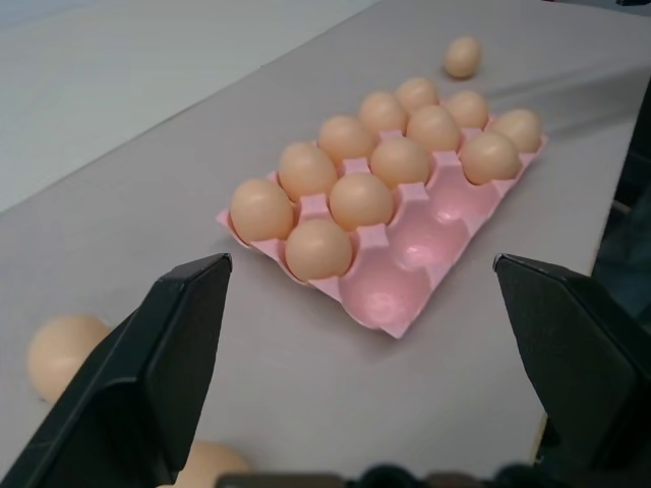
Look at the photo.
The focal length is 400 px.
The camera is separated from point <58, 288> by 24 cm.
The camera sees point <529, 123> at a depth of 29 cm.
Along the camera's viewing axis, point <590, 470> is 7 cm out.
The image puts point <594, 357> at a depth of 7 cm.
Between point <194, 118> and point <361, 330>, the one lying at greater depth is point <194, 118>.
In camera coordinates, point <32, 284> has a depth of 24 cm.
